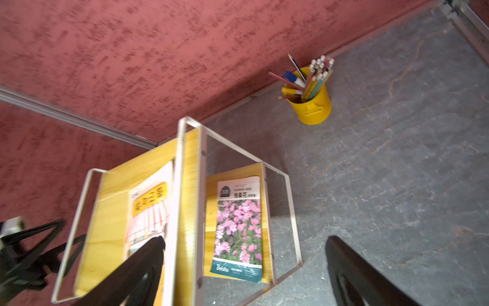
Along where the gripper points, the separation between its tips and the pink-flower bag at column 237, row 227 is 18 cm.
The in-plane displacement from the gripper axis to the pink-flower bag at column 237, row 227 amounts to 1 cm to the left and 19 cm down.
